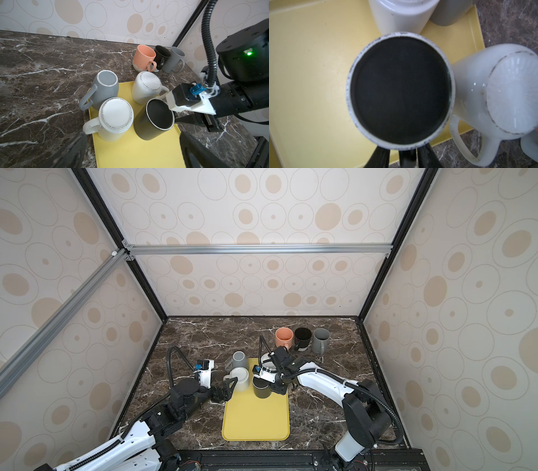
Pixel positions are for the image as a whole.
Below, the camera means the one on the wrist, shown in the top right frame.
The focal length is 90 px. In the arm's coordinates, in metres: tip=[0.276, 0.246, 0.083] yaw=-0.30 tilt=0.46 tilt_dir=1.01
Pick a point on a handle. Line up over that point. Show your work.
Handle: pixel (406, 160)
Where the gripper would land: (402, 136)
Error right in the image ~ 0.000 m
Error up in the image ~ -0.003 m
Image right, in the arm's axes = (cos(yaw), sin(yaw)) = (cos(-0.30), sin(-0.30)) = (0.955, -0.296)
Image up, in the arm's axes = (-sin(yaw), cos(yaw)) = (0.296, 0.955)
Move = error right * image right + error up * image up = 0.000 * (0.955, -0.296) + (-0.003) * (0.296, 0.955) = (-0.001, -0.003) m
Goal = tip + move = (0.276, 0.246) + (-0.001, -0.003) = (0.275, 0.243) m
Distance to move = sqrt((-0.001)**2 + (-0.003)**2) = 0.003 m
Lined up before moving (within 0.02 m)? 0.003 < 0.02, so yes
